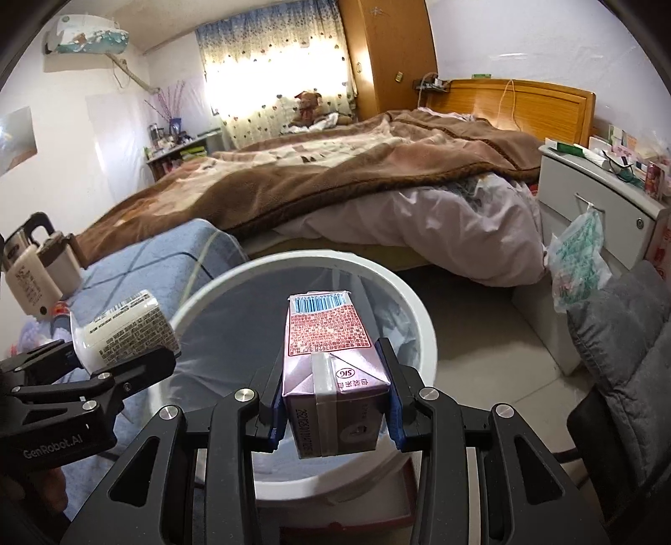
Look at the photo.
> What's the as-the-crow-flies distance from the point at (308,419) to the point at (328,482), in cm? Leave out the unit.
6.3
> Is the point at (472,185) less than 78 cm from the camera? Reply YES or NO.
YES
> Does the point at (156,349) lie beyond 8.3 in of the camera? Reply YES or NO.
NO
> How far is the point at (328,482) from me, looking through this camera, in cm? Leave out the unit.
10.6
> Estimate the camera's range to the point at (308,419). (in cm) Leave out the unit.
8.1
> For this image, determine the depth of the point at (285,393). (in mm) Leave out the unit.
78
